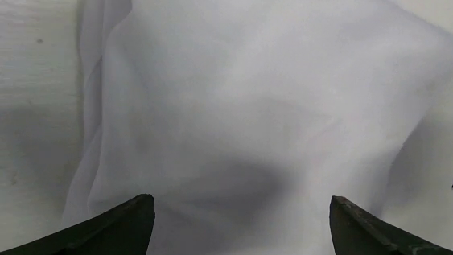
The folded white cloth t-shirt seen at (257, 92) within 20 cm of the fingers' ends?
yes
